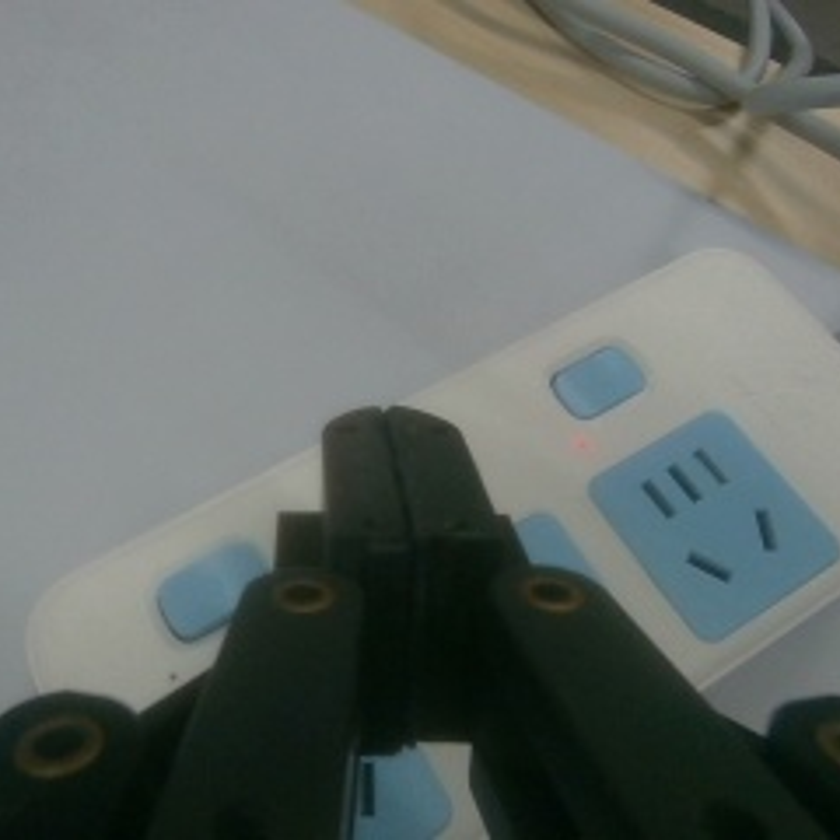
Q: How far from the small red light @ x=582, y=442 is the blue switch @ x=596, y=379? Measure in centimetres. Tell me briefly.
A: distance from the blue switch @ x=596, y=379 to the small red light @ x=582, y=442 is roughly 1.4 centimetres
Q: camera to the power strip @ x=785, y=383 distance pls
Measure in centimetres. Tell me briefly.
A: The z-distance from the camera to the power strip @ x=785, y=383 is 15.1 centimetres.
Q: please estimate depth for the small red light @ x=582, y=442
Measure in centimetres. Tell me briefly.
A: The small red light @ x=582, y=442 is at a depth of 14.5 centimetres.
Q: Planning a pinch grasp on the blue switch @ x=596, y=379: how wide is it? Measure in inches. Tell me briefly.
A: To fit around the blue switch @ x=596, y=379, the fingers should spread 0.5 inches.
